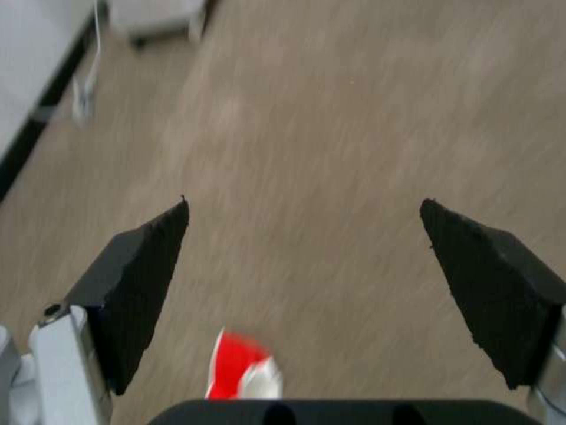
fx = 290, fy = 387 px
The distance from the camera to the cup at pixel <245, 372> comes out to 38 cm.
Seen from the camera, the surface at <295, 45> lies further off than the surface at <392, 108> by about 17 cm.
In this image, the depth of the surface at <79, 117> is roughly 95 cm.
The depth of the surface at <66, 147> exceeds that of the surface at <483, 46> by 41 cm.
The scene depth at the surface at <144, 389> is 47 cm.
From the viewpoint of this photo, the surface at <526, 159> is 40 cm away.
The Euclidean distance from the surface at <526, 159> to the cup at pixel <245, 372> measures 45 cm.
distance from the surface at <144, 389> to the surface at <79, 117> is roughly 80 cm
